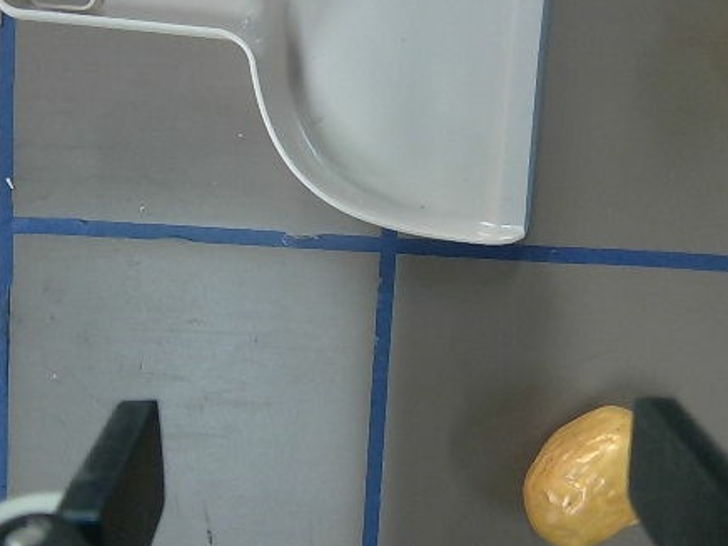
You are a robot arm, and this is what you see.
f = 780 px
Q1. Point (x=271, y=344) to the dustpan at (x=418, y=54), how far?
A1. 7.8 in

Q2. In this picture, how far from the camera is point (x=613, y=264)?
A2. 18.9 in

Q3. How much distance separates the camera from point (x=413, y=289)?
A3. 19.0 in

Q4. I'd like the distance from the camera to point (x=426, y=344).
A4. 19.2 in

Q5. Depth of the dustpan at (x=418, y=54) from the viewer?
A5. 18.0 in

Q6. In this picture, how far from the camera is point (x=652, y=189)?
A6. 18.7 in

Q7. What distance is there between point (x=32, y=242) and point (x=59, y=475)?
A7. 5.9 in

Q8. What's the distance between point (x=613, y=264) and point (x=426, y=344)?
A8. 4.9 in

